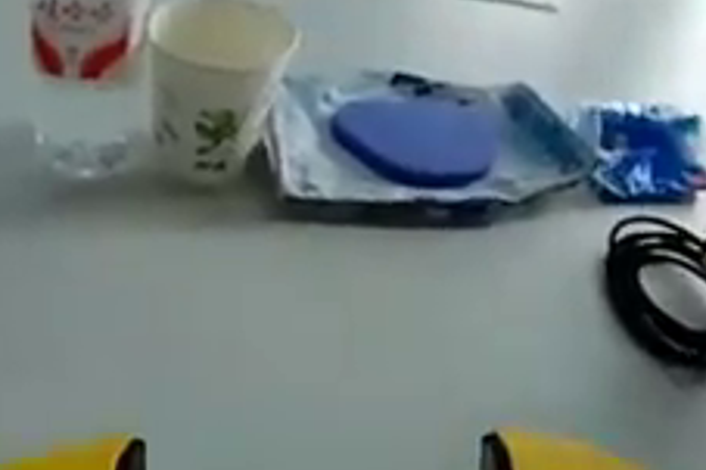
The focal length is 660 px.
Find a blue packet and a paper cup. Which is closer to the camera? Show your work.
Blue packet: pixel (651, 144), depth ≈ 45.1 cm
Paper cup: pixel (222, 51), depth ≈ 31.0 cm
Depths: 31.0 < 45.1
Answer: paper cup
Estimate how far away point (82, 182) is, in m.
0.31
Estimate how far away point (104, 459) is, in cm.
9.4
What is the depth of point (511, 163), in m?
0.40
